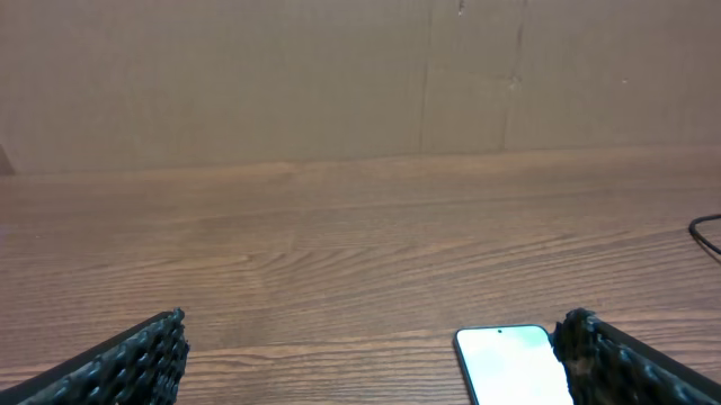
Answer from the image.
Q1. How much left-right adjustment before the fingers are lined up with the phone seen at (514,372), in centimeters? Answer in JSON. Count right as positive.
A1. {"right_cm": 11.2}

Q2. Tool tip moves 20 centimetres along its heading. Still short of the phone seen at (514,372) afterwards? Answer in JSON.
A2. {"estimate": false}

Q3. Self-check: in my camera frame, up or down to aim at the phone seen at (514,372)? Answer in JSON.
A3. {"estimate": "down"}

